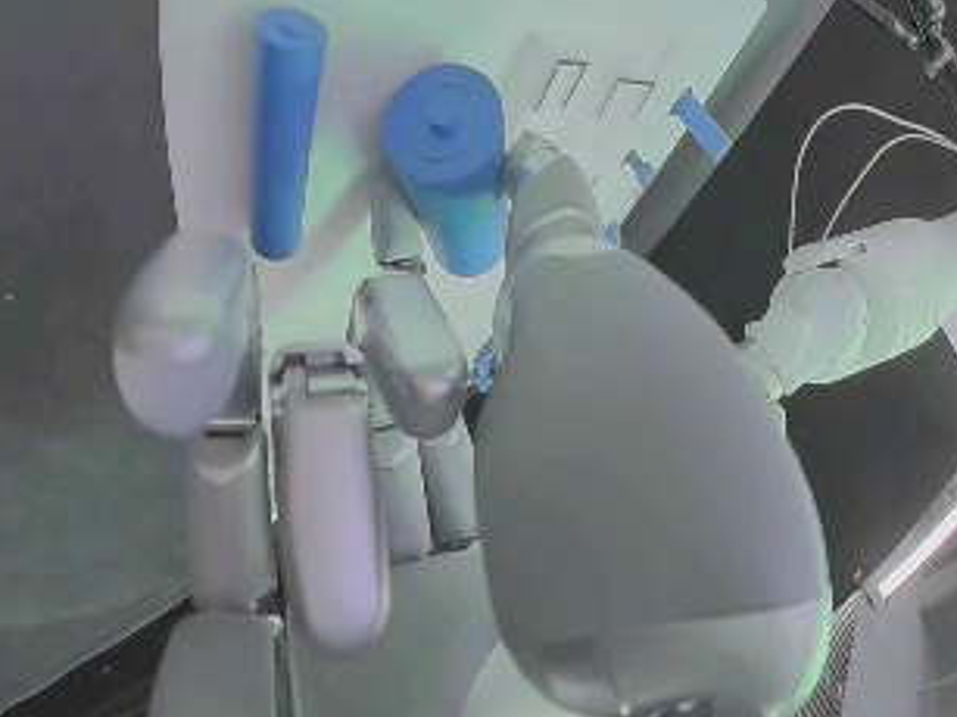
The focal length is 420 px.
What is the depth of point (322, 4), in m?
0.079
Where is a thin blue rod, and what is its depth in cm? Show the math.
Position in the image: (285, 129)
Endpoints: (282, 260), (292, 11)
Apparent span = √((292 − 282)² + (260 − 11)²) = 249 px
True span ≈ 4.9 cm
Depth = focal length × true span / apparent span = 420 × 4.9 / 249 = 8.3 cm
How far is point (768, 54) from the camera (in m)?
0.394
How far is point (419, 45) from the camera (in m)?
0.105
